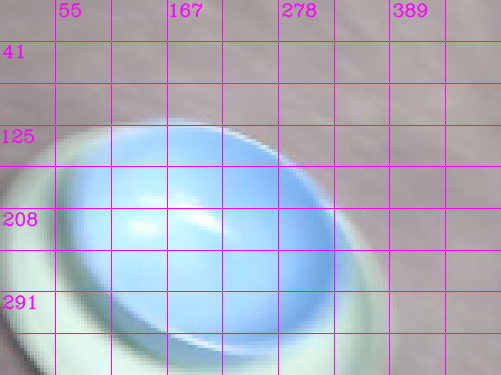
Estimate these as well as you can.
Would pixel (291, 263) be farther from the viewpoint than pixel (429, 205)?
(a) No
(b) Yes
(a) No
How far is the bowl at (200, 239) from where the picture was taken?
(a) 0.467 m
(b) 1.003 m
(a) 0.467 m
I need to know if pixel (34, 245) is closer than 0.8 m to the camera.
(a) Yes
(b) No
(a) Yes
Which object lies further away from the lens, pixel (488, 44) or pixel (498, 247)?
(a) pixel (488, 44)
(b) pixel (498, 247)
(a) pixel (488, 44)
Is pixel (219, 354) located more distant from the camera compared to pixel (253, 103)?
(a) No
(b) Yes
(a) No
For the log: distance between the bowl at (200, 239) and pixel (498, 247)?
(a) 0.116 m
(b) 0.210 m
(b) 0.210 m
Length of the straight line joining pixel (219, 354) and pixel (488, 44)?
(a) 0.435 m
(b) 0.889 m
(a) 0.435 m
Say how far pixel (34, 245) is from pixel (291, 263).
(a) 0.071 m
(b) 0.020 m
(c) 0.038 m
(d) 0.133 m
(d) 0.133 m
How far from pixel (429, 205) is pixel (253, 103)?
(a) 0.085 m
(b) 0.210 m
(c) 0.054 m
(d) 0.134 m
(d) 0.134 m
